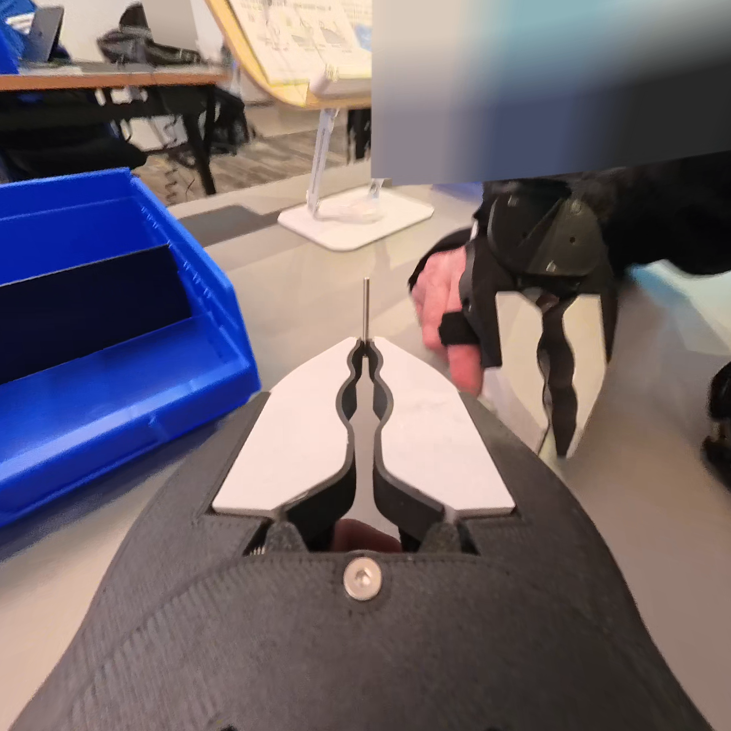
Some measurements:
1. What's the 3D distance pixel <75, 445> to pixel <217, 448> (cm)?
14.2 centimetres
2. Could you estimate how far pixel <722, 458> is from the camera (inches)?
8.1 inches
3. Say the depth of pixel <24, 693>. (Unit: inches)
5.2 inches
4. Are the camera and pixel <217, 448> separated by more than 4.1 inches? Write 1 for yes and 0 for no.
0
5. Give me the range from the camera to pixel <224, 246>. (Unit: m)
0.425 metres
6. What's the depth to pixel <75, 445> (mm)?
159 millimetres
